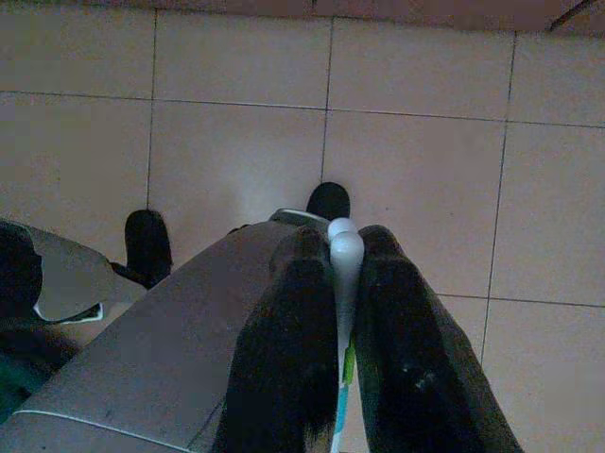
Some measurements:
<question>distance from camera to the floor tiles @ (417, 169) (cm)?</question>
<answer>63.5</answer>
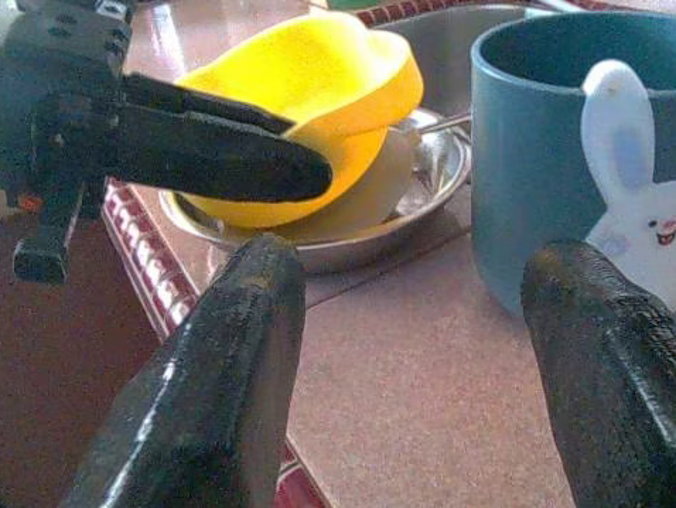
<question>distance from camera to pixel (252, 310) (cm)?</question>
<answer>7.3</answer>
